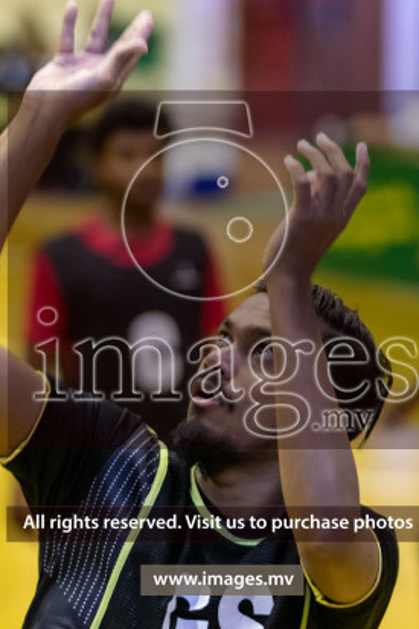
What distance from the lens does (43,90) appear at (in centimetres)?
243

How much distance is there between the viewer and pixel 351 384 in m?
2.41

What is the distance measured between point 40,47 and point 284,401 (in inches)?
875

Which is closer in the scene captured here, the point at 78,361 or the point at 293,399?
the point at 293,399

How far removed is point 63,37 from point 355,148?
1.20 ft

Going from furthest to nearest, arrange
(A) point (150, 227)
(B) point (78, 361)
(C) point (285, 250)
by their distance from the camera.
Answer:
(A) point (150, 227) > (B) point (78, 361) > (C) point (285, 250)

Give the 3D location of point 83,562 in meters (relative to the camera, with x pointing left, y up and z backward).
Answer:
(0.15, -0.30, -2.57)

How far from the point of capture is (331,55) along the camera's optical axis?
26.5m

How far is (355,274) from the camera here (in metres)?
3.62

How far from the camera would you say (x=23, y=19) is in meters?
23.7

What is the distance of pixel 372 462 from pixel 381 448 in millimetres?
867

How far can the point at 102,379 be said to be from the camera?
129 inches

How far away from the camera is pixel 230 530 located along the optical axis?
253 centimetres

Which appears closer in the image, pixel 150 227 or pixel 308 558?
pixel 308 558

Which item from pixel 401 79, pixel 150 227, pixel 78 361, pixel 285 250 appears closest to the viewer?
pixel 285 250

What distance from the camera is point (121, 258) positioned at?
5.59 metres

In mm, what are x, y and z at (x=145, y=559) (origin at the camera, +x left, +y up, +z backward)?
(76, -292, -2534)

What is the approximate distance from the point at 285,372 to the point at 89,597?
41cm

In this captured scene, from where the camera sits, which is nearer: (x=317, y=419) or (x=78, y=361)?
(x=317, y=419)

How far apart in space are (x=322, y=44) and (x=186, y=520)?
24.4 meters

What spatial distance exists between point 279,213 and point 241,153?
0.18 meters

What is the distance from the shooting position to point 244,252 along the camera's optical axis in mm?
3085

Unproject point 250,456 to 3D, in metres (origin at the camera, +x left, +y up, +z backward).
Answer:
(-0.05, -0.16, -2.48)
